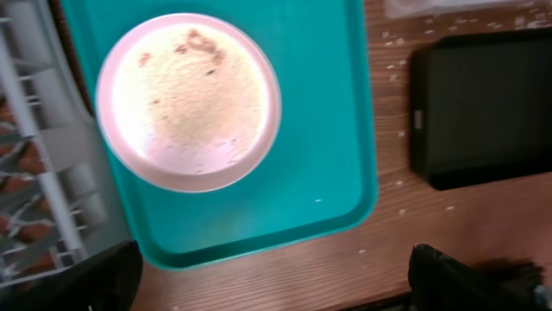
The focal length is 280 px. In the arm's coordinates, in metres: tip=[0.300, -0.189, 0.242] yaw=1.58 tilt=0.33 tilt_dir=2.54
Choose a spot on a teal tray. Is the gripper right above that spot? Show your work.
Teal tray: at (194, 229)
Spot straight below the gripper: (236, 146)
Gap right in the image ≈ -0.054 m
Gap up in the image ≈ -0.103 m
Image right, in the arm's axes = (cos(yaw), sin(yaw)) = (cos(1.58), sin(1.58)) = (-0.009, 1.000)
Image up, in the arm's axes = (-sin(yaw), cos(yaw)) = (-1.000, -0.009)
Move = gap right × image right + gap up × image up = -0.054 × (-0.009, 1.000) + (-0.103) × (-1.000, -0.009) = (0.103, -0.053) m
New position = tip + move = (0.300, -0.189) + (0.103, -0.053) = (0.403, -0.242) m
Distance to move = √(0.103² + (-0.053)²) = 0.116 m
Lined up (within 0.02 m)? 0.116 ≥ 0.02, so no
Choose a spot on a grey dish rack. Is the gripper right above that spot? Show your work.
Grey dish rack: at (54, 125)
Spot straight below the gripper: (236, 146)
Gap right in the image ≈ -0.157 m
Gap up in the image ≈ 0.031 m
Image right, in the arm's axes = (cos(yaw), sin(yaw)) = (cos(1.58), sin(1.58)) = (-0.009, 1.000)
Image up, in the arm's axes = (-sin(yaw), cos(yaw)) = (-1.000, -0.009)
Move = gap right × image right + gap up × image up = -0.157 × (-0.009, 1.000) + 0.031 × (-1.000, -0.009) = (-0.030, -0.157) m
New position = tip + move = (0.300, -0.189) + (-0.030, -0.157) = (0.270, -0.346) m
Distance to move = √((-0.030)² + (-0.157)²) = 0.160 m
Lined up (within 0.02 m)? 0.160 ≥ 0.02, so no
